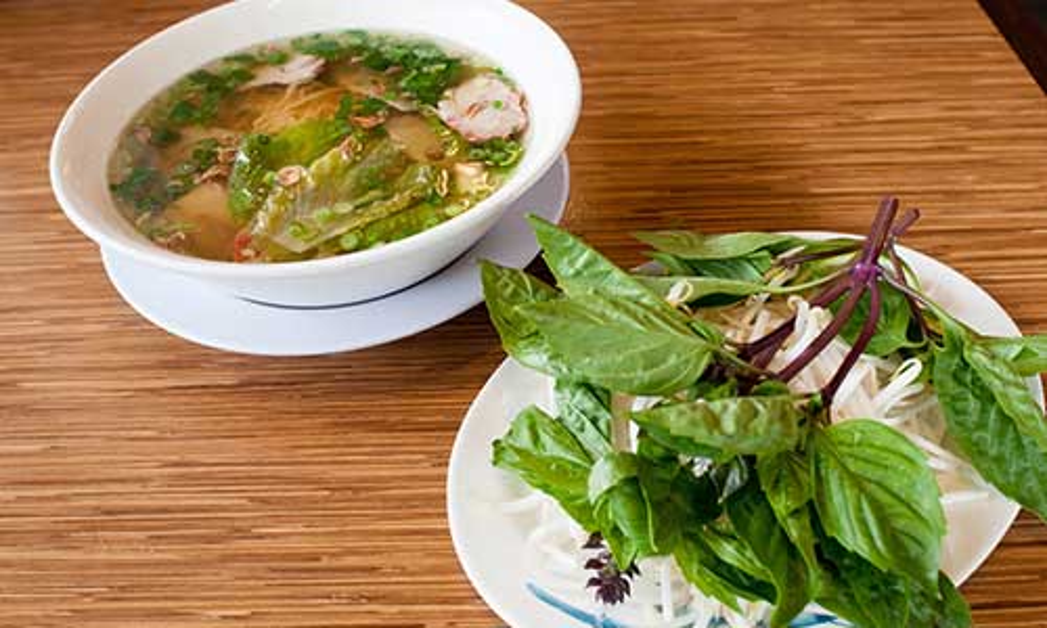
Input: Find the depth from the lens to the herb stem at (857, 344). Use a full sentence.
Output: The herb stem at (857, 344) lies at roughly 53.3 cm from the camera.
